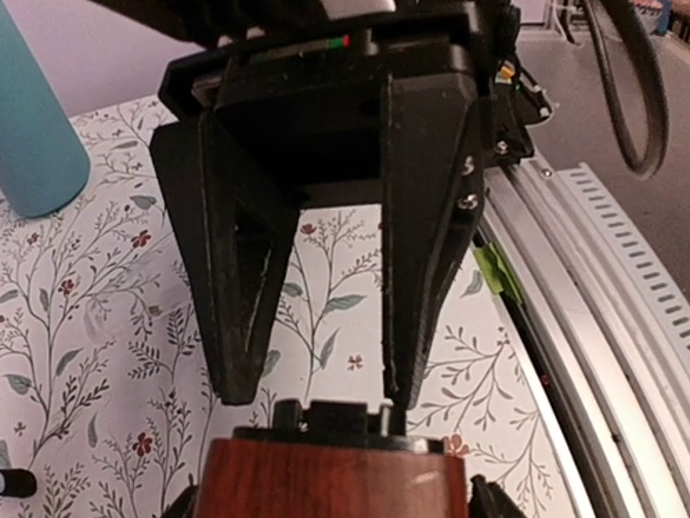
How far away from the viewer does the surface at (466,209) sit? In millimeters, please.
140 mm
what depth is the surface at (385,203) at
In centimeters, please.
10.6 cm
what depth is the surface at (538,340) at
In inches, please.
12.0 in
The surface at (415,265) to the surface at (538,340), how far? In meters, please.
0.238 m
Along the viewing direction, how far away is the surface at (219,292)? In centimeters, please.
12.1 cm
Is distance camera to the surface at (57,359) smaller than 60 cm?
yes
